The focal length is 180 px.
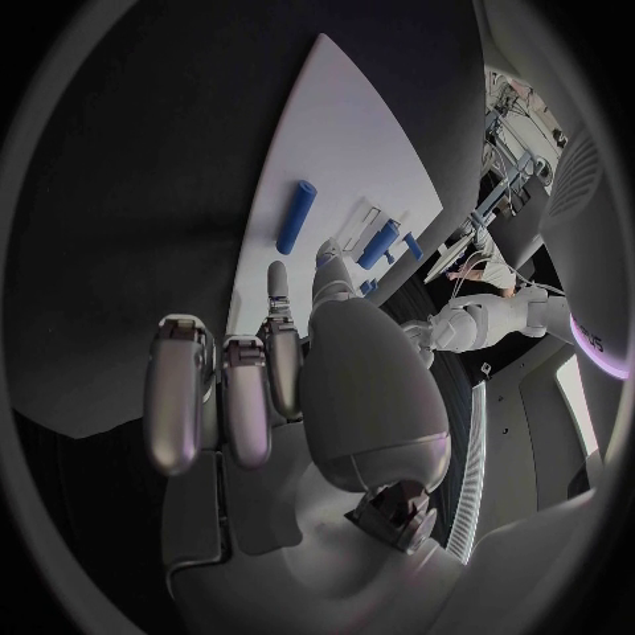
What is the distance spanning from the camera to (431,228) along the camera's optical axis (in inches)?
14.67

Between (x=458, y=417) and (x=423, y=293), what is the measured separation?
148.1cm

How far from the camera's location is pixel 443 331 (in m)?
0.353

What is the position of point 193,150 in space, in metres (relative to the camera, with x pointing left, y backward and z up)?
(0.062, -0.065, 0.070)

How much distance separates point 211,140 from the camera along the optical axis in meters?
0.067

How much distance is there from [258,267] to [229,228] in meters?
0.048

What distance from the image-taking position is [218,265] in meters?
0.136

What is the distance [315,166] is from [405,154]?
108 mm

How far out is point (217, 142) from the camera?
70 millimetres

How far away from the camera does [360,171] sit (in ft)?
0.437

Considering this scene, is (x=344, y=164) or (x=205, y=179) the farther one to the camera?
(x=344, y=164)

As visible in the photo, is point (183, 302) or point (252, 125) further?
point (183, 302)

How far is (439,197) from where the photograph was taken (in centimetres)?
26.2

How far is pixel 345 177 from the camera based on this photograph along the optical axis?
0.132 metres

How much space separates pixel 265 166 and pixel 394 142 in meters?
0.120

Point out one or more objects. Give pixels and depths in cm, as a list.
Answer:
- peg [295,216]: 12.0 cm

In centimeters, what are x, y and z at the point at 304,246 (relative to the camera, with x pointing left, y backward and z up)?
(0.8, -17.8, 5.8)

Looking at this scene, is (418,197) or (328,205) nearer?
(328,205)
